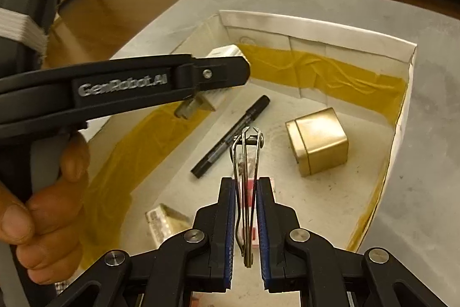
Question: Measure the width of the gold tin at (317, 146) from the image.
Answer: 52 mm

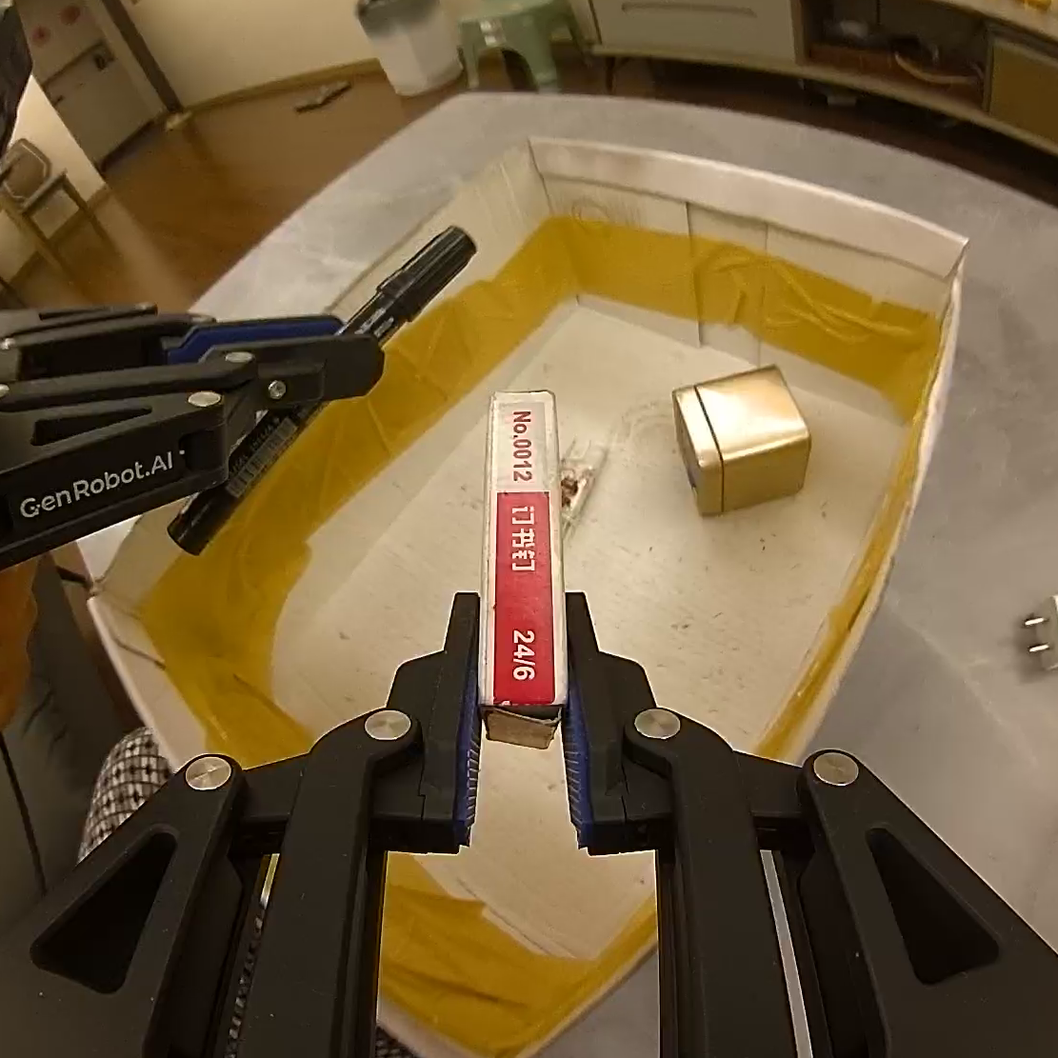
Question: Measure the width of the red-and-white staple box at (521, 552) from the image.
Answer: 14 mm

